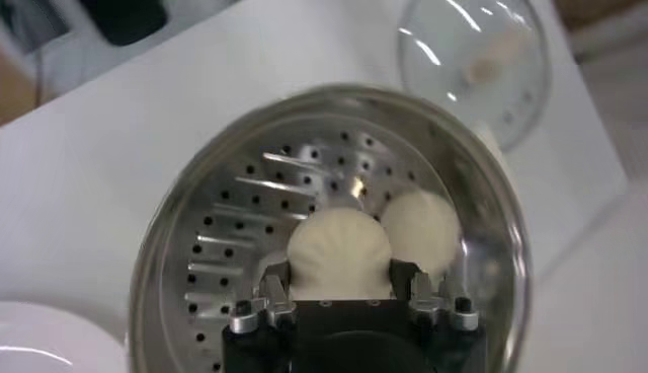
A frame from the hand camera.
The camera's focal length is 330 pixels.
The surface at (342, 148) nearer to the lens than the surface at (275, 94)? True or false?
true

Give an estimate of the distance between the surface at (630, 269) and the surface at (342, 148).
~63.4 centimeters

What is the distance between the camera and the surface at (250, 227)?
~27.3 centimeters

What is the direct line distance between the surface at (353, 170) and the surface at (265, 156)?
~8.0 centimeters

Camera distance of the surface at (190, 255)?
~25.7 centimeters

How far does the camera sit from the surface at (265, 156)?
~27.6 centimeters

